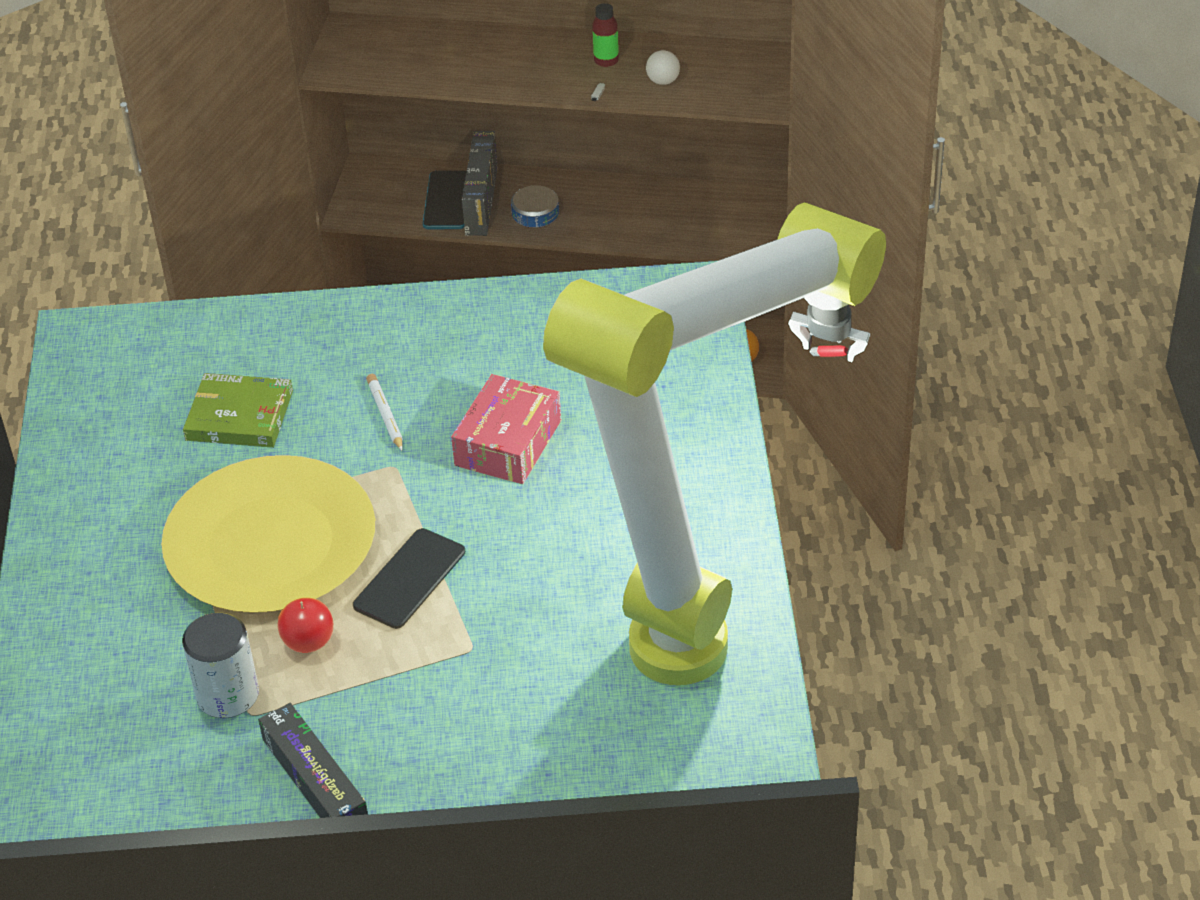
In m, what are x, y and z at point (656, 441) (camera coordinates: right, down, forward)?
(0.058, -0.009, 2.472)

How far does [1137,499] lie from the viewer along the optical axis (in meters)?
4.203

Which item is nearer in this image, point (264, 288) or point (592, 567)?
point (592, 567)

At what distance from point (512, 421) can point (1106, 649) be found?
4.480 feet

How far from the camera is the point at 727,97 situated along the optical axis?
4.015 m

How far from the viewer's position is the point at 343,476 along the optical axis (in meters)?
3.039

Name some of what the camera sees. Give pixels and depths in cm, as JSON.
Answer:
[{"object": "phone", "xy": [409, 578], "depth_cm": 293.0}, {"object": "box", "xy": [310, 764], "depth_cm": 269.6}]

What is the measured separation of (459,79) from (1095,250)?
136.5 centimetres

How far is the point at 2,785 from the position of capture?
2742mm

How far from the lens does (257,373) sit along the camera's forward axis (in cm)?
321.5

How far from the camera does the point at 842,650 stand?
3.985m

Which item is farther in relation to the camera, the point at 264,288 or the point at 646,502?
the point at 264,288

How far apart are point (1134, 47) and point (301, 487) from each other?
262.7 cm

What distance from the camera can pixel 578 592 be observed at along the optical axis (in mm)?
2917

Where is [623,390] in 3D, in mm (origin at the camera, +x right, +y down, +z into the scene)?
(23, -58, 2332)

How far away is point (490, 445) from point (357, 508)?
18.5 cm

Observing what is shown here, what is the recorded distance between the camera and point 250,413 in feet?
10.263

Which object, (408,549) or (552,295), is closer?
(408,549)
